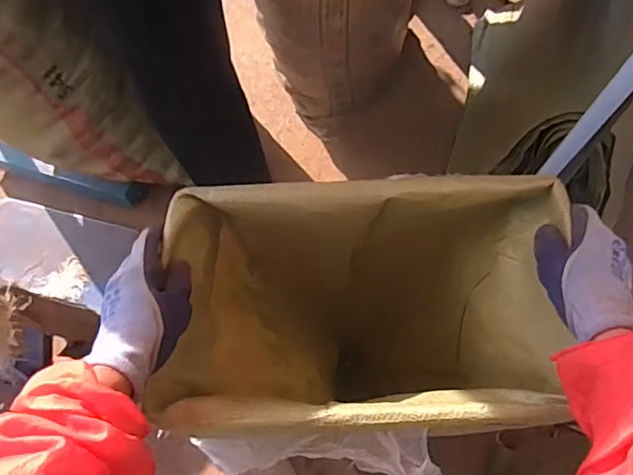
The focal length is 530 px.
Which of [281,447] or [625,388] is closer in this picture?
[625,388]

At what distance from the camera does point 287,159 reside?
1.548 meters

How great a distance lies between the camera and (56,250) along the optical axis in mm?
1514

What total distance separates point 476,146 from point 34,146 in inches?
42.66

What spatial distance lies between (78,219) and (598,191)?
1298 mm

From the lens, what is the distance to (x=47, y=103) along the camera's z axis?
1168 millimetres

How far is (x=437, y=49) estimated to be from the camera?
1.621 meters

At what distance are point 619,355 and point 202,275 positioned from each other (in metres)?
0.398

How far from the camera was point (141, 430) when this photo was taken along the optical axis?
0.401 m

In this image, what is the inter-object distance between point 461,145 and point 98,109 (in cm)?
92.6

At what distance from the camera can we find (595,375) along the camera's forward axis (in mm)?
351

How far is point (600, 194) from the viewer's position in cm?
107.0

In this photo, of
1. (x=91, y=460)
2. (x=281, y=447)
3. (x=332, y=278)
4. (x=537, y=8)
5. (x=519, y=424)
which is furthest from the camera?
(x=537, y=8)

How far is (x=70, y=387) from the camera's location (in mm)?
375

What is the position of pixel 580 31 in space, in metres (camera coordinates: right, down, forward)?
(0.604, -0.460, 1.217)

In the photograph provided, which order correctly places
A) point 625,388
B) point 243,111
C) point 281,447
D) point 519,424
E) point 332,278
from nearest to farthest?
point 625,388
point 519,424
point 281,447
point 332,278
point 243,111

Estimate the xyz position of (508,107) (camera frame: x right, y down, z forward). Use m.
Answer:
(0.512, -0.333, 1.405)

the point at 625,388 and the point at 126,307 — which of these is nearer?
the point at 625,388

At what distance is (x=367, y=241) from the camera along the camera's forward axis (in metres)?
0.637

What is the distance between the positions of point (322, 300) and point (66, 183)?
0.912 meters

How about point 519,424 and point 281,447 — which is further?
point 281,447

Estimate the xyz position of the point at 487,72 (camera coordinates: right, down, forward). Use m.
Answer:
(0.466, -0.431, 1.449)

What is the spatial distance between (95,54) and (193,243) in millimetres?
785
